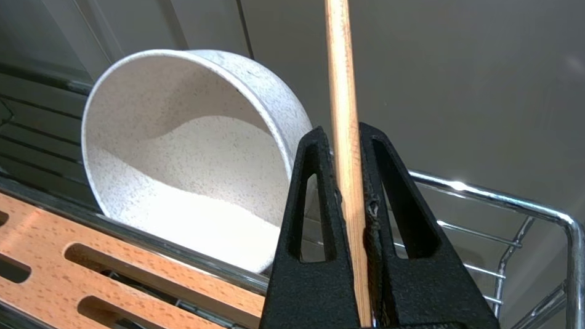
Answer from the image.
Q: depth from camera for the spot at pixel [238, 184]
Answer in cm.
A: Roughly 24.5 cm.
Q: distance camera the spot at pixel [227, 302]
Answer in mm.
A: It's 158 mm away.
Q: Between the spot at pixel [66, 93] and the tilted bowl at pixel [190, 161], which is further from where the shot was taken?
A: The spot at pixel [66, 93] lies farther out.
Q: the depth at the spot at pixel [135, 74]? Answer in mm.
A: 197 mm.
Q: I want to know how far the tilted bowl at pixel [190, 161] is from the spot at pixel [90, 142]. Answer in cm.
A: My estimate is 5.6 cm.
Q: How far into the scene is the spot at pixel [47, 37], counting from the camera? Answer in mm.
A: Roughly 299 mm from the viewpoint.
